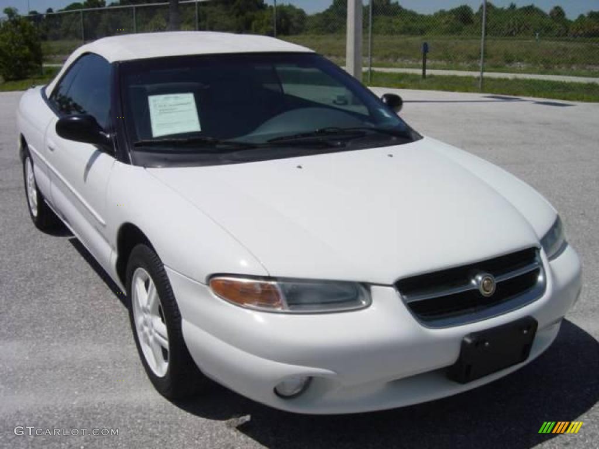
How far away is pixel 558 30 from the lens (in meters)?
19.9

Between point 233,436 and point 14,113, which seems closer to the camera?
point 233,436

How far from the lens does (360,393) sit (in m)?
2.59

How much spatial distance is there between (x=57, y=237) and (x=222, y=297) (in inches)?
131

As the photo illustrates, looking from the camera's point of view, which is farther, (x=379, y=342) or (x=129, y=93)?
(x=129, y=93)

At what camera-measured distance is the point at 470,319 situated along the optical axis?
8.72 feet

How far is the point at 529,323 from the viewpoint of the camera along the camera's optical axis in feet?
9.06

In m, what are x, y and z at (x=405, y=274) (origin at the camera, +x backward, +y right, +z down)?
(-2.58, 0.39, 0.19)

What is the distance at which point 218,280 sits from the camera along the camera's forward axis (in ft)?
8.52

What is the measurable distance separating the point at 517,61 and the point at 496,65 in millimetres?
962

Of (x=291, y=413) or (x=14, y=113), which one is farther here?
(x=14, y=113)

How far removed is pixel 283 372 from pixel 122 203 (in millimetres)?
1279

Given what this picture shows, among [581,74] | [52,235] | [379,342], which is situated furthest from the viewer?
[581,74]

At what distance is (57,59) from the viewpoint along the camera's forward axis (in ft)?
76.5

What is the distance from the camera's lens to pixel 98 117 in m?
4.00

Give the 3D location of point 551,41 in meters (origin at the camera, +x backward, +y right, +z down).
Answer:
(-20.16, 7.28, -5.29)

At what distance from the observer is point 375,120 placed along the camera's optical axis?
409 cm

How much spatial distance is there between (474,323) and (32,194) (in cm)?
415

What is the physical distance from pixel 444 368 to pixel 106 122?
7.46 ft

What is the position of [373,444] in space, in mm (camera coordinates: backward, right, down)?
(-2801, 297, 885)

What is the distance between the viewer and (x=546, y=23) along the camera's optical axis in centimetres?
1992

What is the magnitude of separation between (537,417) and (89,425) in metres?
1.90

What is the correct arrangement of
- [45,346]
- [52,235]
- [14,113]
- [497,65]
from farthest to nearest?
[497,65], [14,113], [52,235], [45,346]
